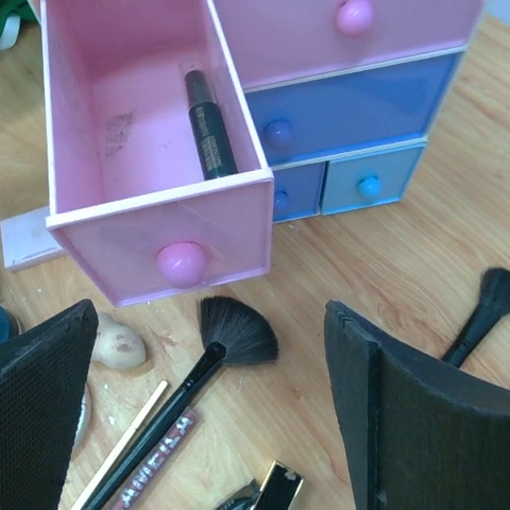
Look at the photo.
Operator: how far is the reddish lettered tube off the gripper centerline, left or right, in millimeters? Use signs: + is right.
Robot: -49
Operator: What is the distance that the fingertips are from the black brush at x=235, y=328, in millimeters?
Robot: 212
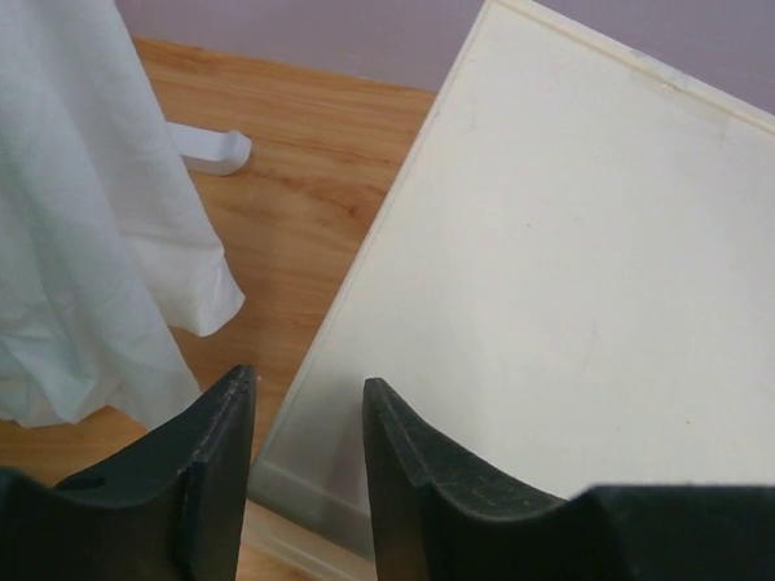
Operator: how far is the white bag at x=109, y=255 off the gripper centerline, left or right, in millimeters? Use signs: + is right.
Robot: -46
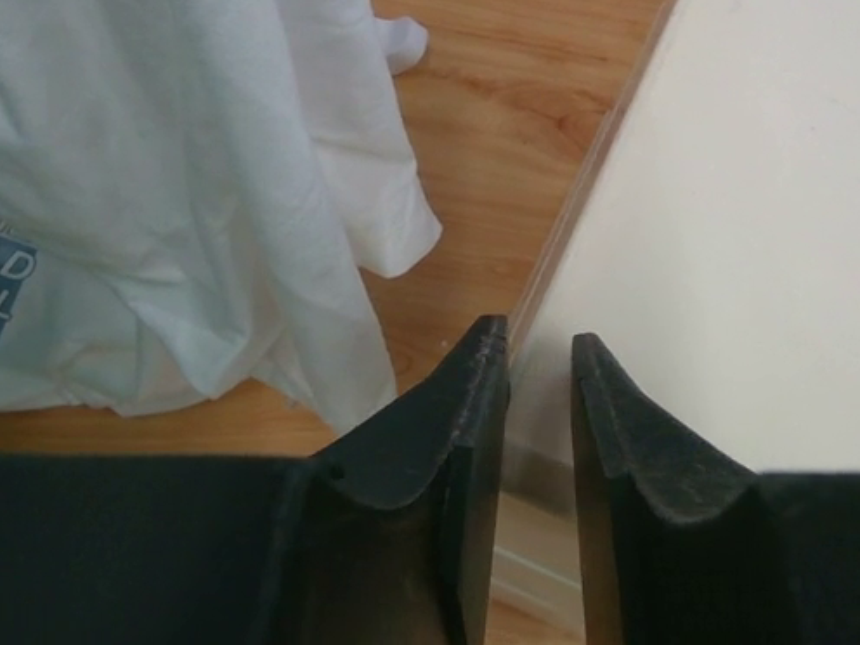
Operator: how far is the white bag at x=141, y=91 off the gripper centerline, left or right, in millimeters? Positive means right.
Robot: -82
